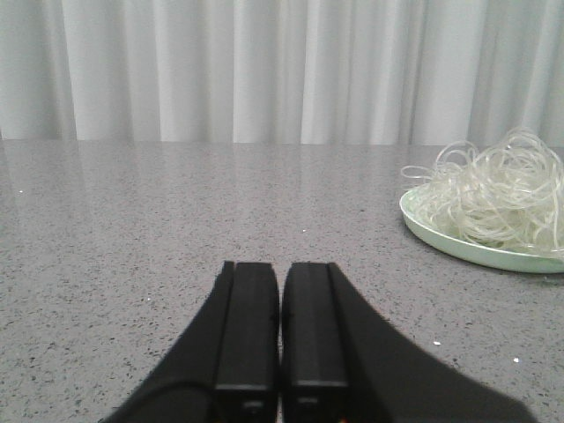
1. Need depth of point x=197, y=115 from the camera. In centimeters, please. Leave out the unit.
80.7
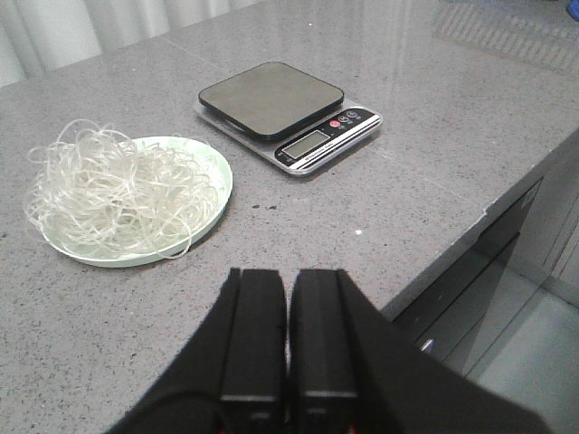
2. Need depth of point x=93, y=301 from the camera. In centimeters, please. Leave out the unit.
36.6
